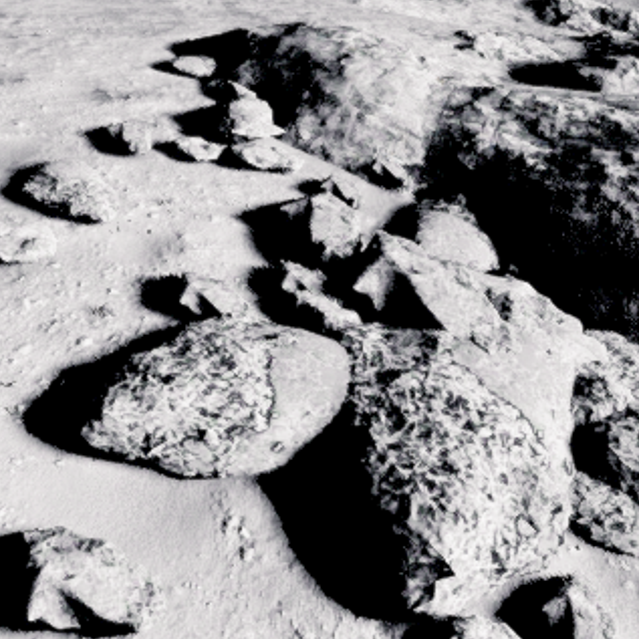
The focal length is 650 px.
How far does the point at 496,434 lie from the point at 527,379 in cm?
79

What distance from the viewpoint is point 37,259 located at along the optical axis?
5.29 meters

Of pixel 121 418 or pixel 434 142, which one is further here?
pixel 434 142

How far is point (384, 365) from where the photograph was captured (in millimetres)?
4724

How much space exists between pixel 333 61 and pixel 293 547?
305 inches

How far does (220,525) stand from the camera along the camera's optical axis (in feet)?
12.5

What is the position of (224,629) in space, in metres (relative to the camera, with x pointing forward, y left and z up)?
(3.37, 0.42, -1.47)

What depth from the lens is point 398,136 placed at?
28.8ft

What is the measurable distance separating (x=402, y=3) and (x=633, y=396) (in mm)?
26681

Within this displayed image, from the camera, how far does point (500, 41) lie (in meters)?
20.9

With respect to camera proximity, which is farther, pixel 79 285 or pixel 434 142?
pixel 434 142

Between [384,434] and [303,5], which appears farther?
[303,5]

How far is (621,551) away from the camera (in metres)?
4.22

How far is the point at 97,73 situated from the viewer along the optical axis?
9.17 metres

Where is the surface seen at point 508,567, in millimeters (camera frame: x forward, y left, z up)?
(3792, -1121, -1424)

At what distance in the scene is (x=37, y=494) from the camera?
3.77 meters

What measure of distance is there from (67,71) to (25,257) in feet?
16.1

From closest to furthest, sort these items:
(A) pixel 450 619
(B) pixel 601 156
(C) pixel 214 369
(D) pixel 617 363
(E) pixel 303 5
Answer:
(A) pixel 450 619 → (C) pixel 214 369 → (D) pixel 617 363 → (B) pixel 601 156 → (E) pixel 303 5

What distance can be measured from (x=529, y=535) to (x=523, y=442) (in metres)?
0.62

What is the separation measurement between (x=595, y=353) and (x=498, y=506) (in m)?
2.35

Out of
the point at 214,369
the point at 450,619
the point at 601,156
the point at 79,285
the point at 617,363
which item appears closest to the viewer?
the point at 450,619

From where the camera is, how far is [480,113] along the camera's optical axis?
9.18 m

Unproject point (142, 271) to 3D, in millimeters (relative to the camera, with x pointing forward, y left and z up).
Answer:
(5571, 1423, 430)
